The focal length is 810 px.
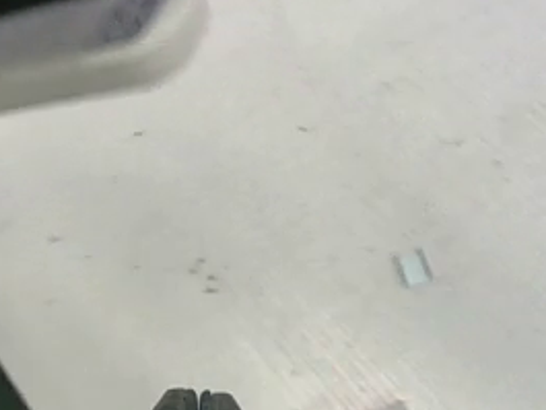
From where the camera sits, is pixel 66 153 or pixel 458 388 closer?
pixel 458 388

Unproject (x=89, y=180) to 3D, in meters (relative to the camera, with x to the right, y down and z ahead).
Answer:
(-0.108, -0.014, 0.476)

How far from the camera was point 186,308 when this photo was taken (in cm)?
42.6

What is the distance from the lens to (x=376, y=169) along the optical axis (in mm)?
448

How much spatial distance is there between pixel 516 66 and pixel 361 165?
0.333 ft

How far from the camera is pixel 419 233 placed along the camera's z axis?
1.397 feet

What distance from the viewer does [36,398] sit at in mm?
414

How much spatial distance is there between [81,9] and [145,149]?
31.9cm

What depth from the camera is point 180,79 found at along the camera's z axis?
50.0cm

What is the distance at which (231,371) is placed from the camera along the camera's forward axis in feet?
1.328

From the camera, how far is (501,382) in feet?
1.253

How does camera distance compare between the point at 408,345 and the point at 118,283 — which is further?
the point at 118,283

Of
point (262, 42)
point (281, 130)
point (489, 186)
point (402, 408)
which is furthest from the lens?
point (262, 42)

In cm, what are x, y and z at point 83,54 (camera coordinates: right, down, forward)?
(-3.6, -2.8, 15.5)

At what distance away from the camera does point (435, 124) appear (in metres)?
0.456

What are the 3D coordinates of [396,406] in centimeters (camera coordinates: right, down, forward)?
(5.7, 9.4, 37.3)

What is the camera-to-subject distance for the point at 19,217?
472mm

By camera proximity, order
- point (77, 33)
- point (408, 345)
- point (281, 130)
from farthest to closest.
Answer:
point (281, 130) > point (408, 345) > point (77, 33)

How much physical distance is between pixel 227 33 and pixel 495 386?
264 mm

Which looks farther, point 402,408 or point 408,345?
point 408,345

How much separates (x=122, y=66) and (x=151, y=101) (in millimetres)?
347

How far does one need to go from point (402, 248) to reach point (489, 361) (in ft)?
0.239

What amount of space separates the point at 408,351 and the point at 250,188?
12.7 cm
